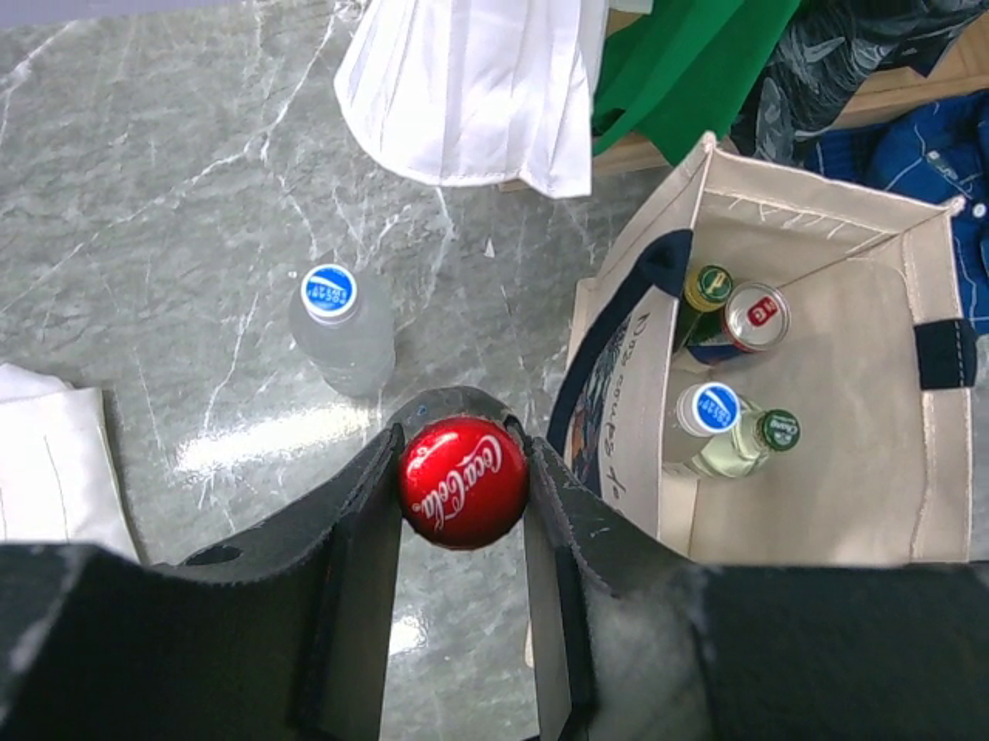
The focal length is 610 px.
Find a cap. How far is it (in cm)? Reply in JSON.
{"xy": [328, 284], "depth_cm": 32.6}
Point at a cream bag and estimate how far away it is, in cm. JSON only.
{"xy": [873, 363], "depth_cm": 37.8}
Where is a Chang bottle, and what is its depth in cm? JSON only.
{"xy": [739, 451], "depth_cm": 41.8}
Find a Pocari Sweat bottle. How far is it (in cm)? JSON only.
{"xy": [342, 320], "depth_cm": 33.5}
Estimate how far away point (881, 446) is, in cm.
36.1
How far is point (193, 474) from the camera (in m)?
0.49
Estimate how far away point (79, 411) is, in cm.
46.4
